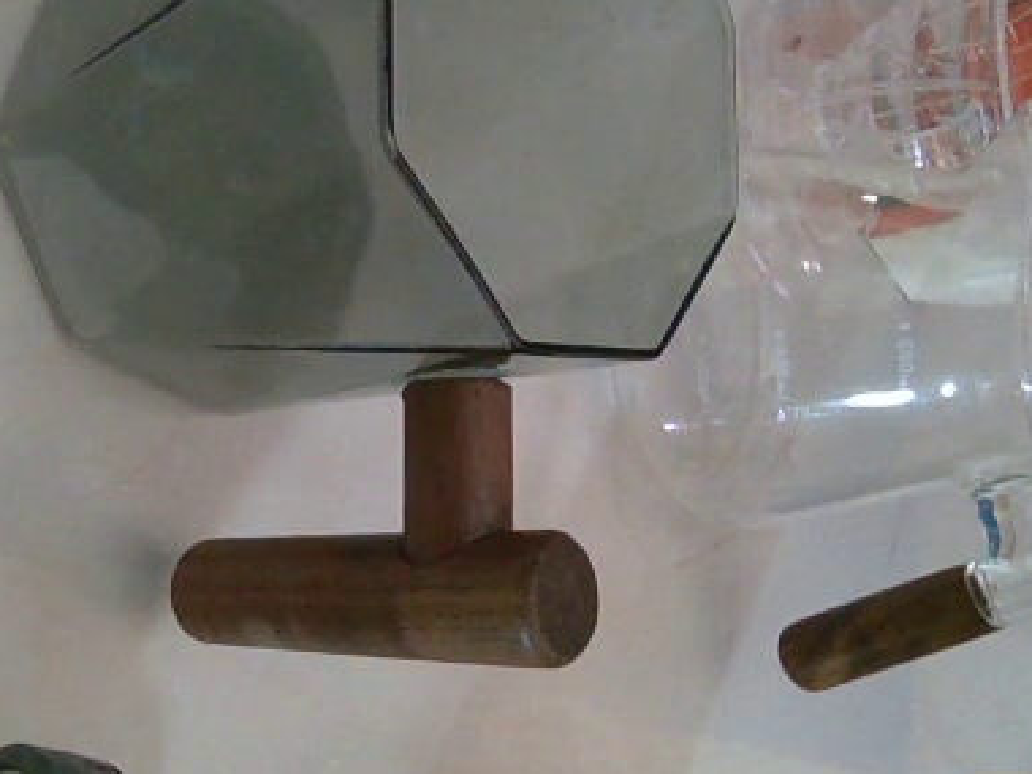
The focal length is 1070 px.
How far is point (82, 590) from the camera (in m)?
0.199
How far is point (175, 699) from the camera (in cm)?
21.3
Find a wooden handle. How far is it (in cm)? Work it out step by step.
Position in the image: (922, 617)
Edges: (783, 665), (973, 600)
Apparent size = sqrt((973 - 783)^2 + (665 - 600)^2) = 201 px
Real size: about 5.8 cm
Distance from the camera = focal length * real size / apparent size = 1070 * 5.8 / 201 = 30.9 cm
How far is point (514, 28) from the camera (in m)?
0.137
